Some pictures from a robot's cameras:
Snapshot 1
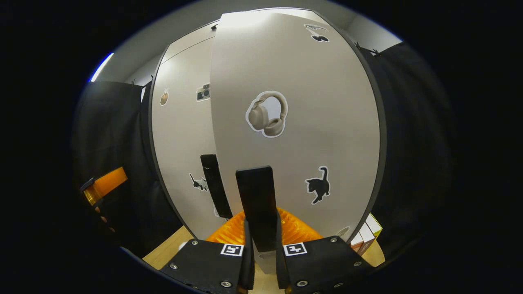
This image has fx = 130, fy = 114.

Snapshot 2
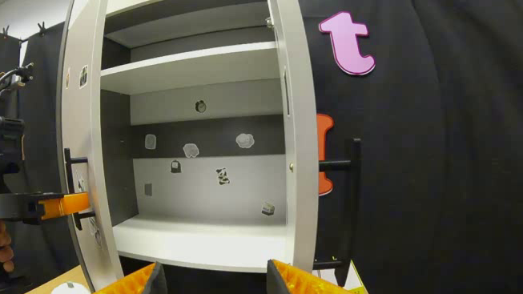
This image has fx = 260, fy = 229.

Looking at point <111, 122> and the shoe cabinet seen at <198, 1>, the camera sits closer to the shoe cabinet seen at <198, 1>.
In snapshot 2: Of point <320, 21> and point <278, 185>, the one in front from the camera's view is point <278, 185>.
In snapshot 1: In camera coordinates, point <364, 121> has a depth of 129 millimetres.
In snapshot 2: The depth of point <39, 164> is 874 millimetres.
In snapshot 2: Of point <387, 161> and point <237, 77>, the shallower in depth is point <237, 77>.
